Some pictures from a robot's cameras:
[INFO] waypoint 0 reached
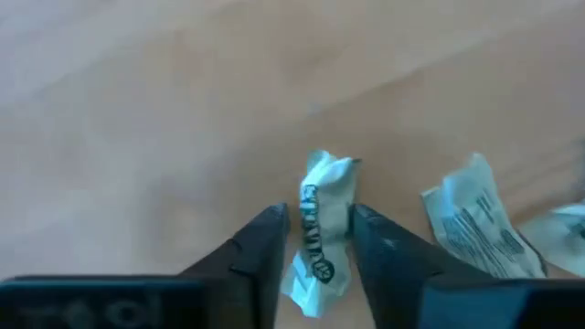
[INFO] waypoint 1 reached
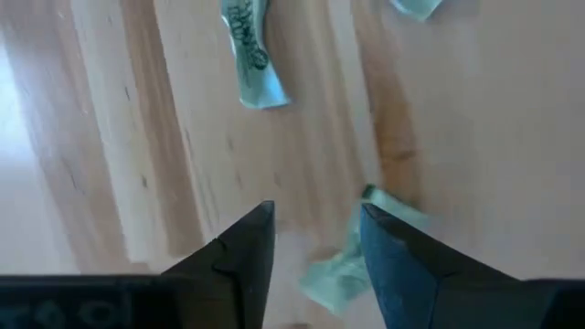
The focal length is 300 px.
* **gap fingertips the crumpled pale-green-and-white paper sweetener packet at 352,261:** 3.6cm.
